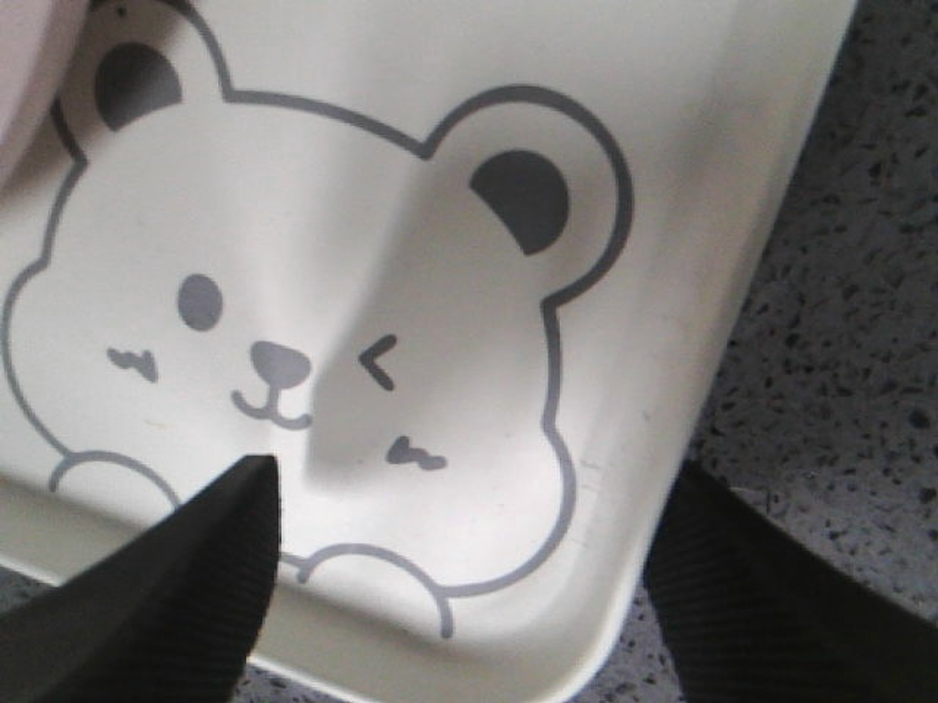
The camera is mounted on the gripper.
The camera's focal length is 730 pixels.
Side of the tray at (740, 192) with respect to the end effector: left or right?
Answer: right
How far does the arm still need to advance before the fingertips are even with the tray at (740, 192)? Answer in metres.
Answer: 0.012
